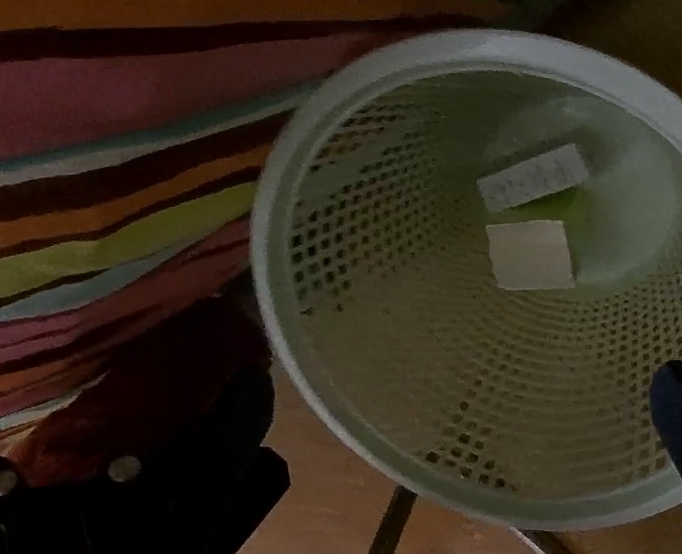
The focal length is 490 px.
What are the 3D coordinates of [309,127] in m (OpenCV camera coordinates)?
(-0.015, -0.062, 0.201)

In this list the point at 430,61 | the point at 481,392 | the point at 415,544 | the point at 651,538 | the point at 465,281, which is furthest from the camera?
the point at 415,544

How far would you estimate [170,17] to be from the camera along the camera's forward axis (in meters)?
0.100

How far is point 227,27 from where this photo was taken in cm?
11.6

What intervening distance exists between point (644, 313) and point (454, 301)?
5.42 inches

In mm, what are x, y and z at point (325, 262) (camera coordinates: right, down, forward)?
(-9, -9, 289)

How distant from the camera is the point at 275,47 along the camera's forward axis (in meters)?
0.138

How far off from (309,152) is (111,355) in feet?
0.821

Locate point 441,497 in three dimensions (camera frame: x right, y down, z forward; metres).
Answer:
(0.051, 0.128, 0.257)

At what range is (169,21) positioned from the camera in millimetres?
101

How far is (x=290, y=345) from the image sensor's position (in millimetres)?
274

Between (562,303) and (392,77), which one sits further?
(562,303)

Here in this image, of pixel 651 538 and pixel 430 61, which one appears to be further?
pixel 651 538

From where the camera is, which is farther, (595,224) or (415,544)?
(415,544)

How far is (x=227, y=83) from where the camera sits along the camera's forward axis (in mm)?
144

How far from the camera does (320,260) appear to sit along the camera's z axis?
0.280 metres

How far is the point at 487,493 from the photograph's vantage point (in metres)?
0.249

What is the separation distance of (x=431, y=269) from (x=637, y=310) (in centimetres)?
15.2

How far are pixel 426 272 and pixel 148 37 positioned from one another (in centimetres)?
27.6

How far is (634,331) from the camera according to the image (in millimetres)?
276

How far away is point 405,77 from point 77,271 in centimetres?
16.3

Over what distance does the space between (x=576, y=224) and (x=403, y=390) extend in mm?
183

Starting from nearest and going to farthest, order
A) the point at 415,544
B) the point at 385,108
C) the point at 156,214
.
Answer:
1. the point at 156,214
2. the point at 385,108
3. the point at 415,544
